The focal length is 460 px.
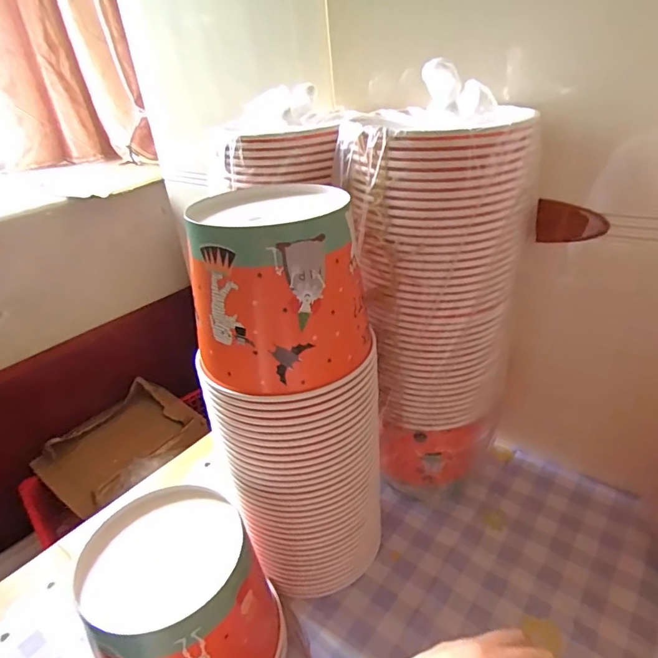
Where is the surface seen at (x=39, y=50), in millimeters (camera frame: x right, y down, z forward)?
(-936, -902, 1499)

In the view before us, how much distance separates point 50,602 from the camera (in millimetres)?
495

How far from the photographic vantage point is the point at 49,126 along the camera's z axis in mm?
1598

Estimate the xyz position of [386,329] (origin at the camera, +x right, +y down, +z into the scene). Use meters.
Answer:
(0.057, 0.001, 0.466)

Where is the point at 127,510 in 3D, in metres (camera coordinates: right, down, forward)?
(-0.177, 0.160, 0.407)

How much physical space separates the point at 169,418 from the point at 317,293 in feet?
2.81

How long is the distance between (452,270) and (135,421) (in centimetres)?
88.6

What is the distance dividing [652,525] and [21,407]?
1119 mm

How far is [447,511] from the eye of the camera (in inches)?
22.07

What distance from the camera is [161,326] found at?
1.11 m

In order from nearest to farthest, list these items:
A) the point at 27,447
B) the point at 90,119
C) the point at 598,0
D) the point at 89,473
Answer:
1. the point at 598,0
2. the point at 89,473
3. the point at 27,447
4. the point at 90,119

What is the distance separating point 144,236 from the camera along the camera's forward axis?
3.918 ft

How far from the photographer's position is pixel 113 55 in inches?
49.32

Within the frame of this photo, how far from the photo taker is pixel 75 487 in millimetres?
966

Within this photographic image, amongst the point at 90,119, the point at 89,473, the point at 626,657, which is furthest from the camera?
the point at 90,119

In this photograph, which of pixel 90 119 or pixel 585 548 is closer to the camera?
pixel 585 548

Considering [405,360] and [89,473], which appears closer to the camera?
[405,360]

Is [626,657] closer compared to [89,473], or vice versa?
[626,657]

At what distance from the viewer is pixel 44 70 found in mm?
1503

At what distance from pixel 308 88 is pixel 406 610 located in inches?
21.46

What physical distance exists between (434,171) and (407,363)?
0.614ft

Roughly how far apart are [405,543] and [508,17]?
35.11 inches

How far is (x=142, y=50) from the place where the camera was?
1.01m
